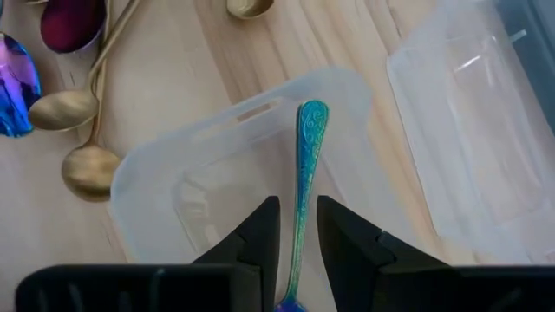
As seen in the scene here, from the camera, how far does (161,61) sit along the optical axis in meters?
0.214

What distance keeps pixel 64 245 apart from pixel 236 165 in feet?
0.418

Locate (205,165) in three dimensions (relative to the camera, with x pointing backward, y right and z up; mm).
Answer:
(-210, -52, -5)

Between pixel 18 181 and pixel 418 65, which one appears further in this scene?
pixel 418 65

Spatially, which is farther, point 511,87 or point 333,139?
point 511,87

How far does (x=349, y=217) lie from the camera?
0.283 feet

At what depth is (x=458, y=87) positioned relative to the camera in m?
0.255

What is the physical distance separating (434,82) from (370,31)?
74 mm

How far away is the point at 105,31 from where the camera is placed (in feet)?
0.667

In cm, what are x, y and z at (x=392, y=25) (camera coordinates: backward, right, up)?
(-25.2, 10.5, 12.0)

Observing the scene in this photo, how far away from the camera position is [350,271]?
7.6 centimetres

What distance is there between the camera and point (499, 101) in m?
0.261

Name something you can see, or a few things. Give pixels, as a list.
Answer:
- clear tub [208, 165]
- iridescent utensil [305, 165]

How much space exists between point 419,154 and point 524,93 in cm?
13.1

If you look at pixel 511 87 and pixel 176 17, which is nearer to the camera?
pixel 176 17

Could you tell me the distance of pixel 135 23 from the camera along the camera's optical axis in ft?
0.703

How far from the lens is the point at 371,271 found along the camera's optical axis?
0.210 ft

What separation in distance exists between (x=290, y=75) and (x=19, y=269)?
0.232 meters
